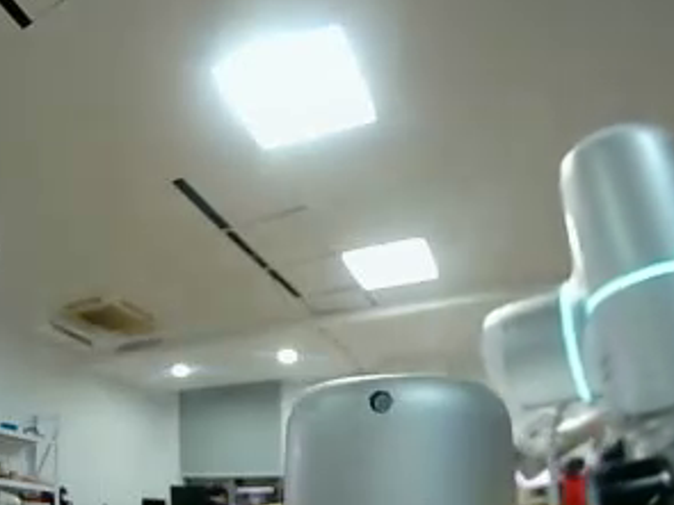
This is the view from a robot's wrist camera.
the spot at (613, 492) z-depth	19cm
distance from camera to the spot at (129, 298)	388cm
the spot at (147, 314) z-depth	415cm
